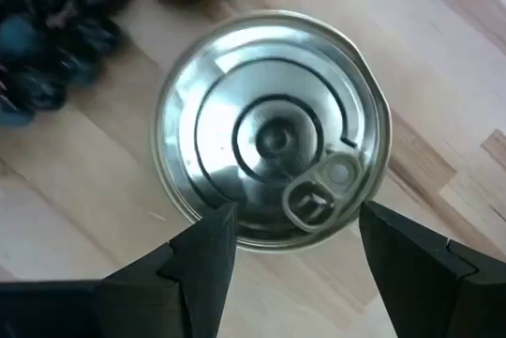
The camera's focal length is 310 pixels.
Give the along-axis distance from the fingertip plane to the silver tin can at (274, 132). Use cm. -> 3.9
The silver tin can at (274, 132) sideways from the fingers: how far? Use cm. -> 1.2 left
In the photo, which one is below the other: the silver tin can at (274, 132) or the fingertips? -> the fingertips
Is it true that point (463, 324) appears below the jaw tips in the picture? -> yes
